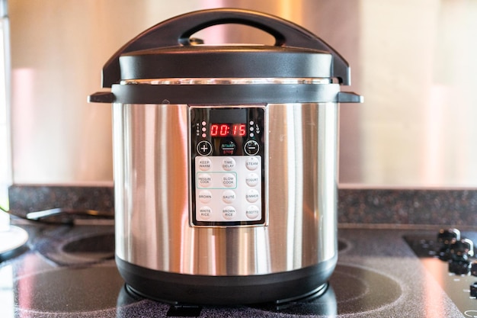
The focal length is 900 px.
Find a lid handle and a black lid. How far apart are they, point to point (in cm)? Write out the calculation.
Lid handle: at (222, 15), depth ~ 101.7 cm
Black lid: at (224, 59), depth ~ 96.2 cm
Gap in the image plane ~ 5.5 cm
Depth gap = 101.7 - 96.2 = 5.5 cm
Total distance = sqrt(gap in the image plane**2 + depth gap**2) = sqrt(5.5**2 + 5.5**2) = 7.8 cm
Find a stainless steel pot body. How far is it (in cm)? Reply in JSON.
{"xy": [225, 246], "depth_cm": 98.7}
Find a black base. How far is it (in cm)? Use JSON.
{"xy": [225, 284], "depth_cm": 99.2}
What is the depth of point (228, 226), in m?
0.982
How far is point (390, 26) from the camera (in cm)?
132.1
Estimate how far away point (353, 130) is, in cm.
134.1
